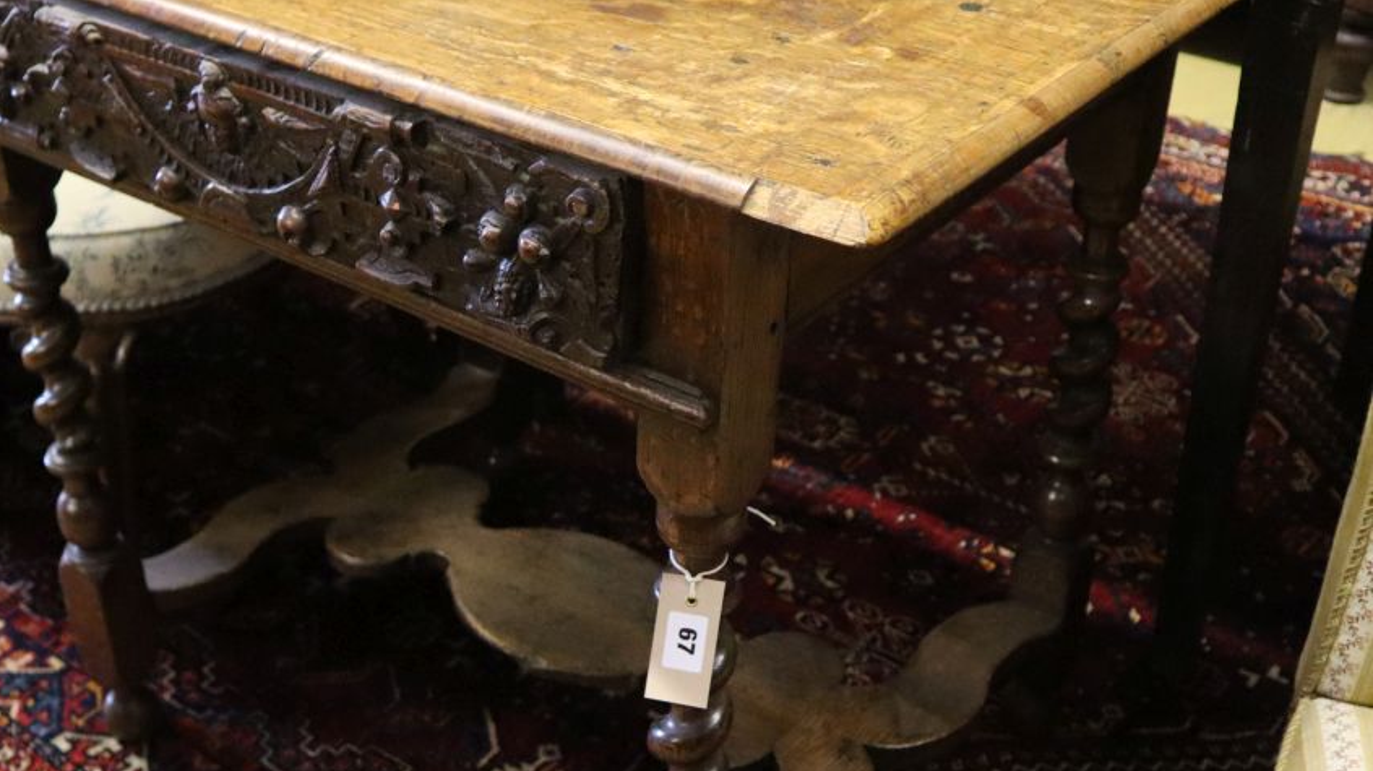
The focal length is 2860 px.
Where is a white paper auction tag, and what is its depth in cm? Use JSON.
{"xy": [685, 640], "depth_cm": 193.2}
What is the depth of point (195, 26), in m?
1.916
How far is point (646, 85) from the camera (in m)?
1.783
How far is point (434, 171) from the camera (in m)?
1.848
